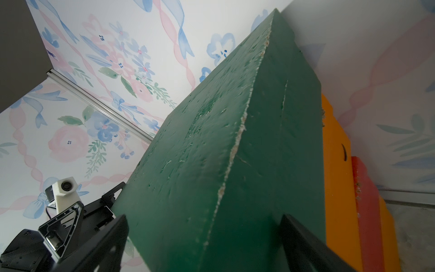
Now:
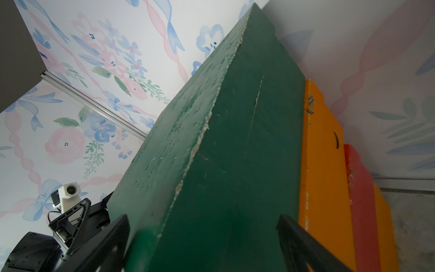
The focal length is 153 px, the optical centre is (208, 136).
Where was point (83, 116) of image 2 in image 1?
[87, 115]
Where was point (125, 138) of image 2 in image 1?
[127, 138]
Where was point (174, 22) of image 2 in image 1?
[186, 29]
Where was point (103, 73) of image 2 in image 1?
[110, 74]
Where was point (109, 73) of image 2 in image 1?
[116, 74]
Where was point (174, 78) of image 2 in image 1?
[181, 82]
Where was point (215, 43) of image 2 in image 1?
[226, 51]
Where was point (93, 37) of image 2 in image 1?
[102, 39]
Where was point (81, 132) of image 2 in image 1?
[85, 131]
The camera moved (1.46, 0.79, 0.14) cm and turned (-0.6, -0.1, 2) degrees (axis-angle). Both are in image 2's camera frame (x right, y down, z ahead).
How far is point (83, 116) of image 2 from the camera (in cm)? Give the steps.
Match in image 1: (87, 115)
Lens distortion: small
Without the rotation = (87, 115) rotated by (0.6, 0.1, -2) degrees = (87, 118)
Parallax in x = 87 - 83 = 4 px, too small to triangulate
Depth by eye: about 70.1 cm
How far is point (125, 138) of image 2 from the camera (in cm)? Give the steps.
Match in image 1: (127, 138)
Lens distortion: small
Without the rotation = (127, 138) rotated by (0.6, 0.1, -2) degrees = (127, 139)
Parallax in x = 127 - 125 = 2 px, too small to triangulate
Depth by eye: about 78.7 cm
